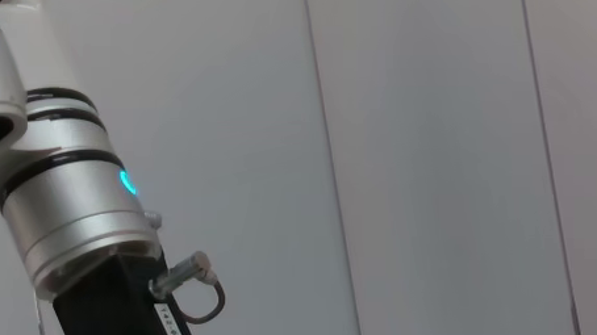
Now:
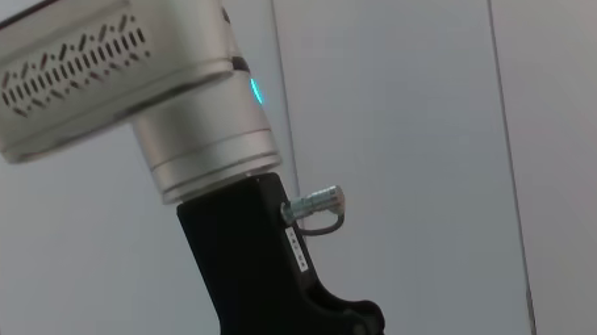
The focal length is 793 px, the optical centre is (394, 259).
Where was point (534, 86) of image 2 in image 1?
[573, 96]
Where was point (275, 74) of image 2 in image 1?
[312, 90]
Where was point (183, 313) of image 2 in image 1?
[226, 332]
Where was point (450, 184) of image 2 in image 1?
[490, 198]
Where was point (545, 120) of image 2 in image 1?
[585, 131]
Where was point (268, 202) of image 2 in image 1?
moved
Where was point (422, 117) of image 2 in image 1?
[460, 130]
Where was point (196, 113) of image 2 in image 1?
moved
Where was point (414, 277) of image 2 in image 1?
[456, 293]
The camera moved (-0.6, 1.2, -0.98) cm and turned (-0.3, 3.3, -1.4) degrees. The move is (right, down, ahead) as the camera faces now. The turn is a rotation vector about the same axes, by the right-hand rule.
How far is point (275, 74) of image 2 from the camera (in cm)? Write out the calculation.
Match in image 1: (312, 90)
Lens distortion: small
With the camera's turn undone = (312, 90) rotated by (0.3, -3.3, 1.4) degrees = (270, 82)
Disparity in y = 82 - 74 = 8 px, too small to triangulate
Estimated depth ≈ 99.4 cm
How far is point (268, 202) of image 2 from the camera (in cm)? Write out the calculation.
Match in image 1: it moved, so can't triangulate
Estimated depth ≈ 30.9 cm
